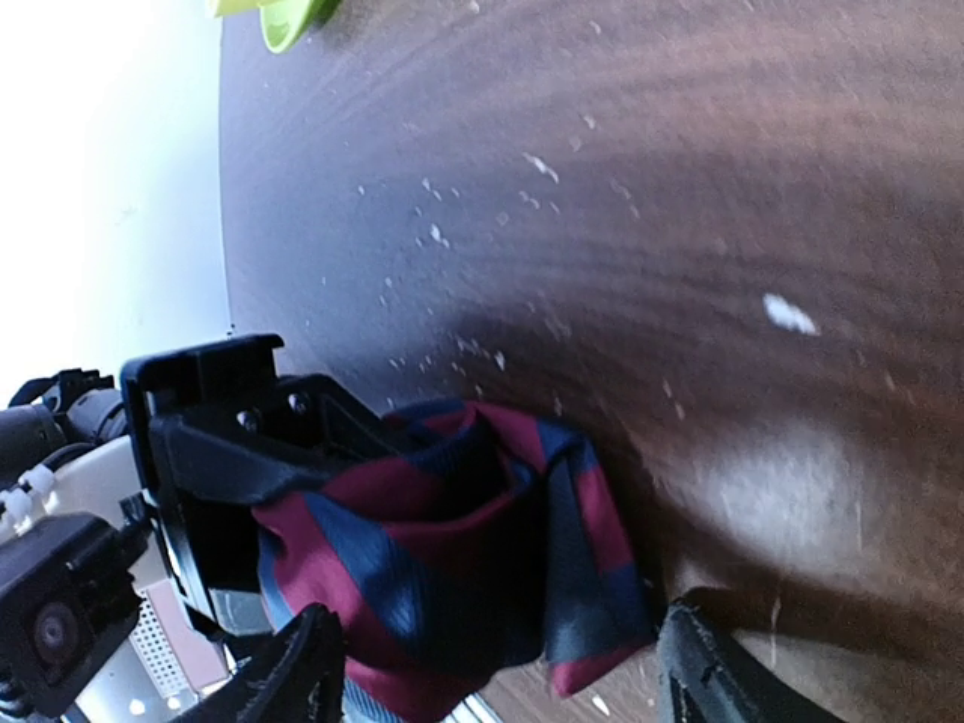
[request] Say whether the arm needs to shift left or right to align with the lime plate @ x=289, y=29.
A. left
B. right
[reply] A
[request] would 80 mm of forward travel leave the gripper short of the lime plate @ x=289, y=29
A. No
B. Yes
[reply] B
